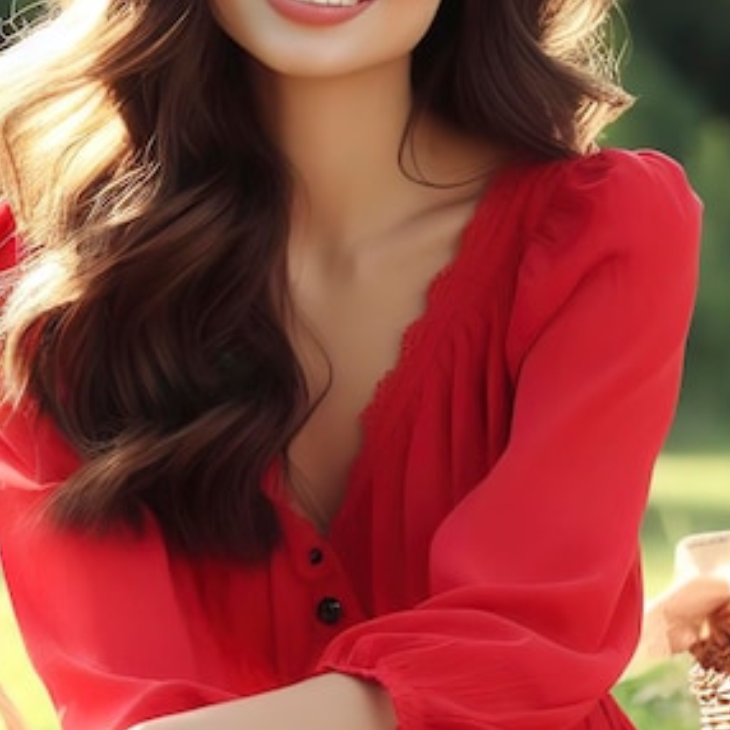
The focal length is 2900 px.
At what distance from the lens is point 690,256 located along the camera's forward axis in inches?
124

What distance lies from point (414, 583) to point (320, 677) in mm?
378

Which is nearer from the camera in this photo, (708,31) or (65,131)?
(65,131)

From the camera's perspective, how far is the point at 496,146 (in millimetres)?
3333

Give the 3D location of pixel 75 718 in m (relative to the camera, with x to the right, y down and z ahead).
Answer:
(-0.29, 0.35, 2.90)

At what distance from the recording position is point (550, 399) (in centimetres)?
299

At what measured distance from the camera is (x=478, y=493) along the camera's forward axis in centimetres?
292

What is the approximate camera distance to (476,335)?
10.4 ft

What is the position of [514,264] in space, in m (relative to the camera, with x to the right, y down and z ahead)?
(0.16, -0.11, 3.21)

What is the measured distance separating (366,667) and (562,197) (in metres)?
0.68

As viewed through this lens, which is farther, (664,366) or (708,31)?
(708,31)

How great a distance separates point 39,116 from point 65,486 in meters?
0.58

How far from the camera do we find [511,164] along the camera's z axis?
3.31m

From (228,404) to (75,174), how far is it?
42 cm

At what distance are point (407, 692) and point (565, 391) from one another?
425 millimetres

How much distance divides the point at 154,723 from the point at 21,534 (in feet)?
1.59

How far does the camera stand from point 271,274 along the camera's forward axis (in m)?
3.30

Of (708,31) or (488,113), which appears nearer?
(488,113)

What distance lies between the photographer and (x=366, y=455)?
317 cm

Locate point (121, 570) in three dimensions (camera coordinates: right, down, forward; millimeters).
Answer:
(-253, 213, 3003)

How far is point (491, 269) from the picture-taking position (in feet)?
10.5
